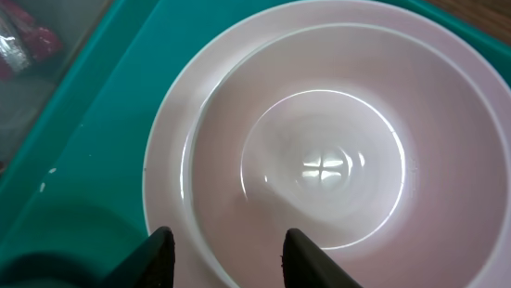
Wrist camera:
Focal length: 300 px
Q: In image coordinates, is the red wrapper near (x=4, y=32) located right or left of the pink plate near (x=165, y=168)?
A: left
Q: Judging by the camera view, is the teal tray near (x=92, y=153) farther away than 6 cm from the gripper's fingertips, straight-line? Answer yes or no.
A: Yes
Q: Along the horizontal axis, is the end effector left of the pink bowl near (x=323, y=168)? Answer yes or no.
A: Yes
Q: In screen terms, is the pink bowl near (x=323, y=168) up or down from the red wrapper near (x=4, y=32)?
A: down
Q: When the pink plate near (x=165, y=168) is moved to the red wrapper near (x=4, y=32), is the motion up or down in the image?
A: up
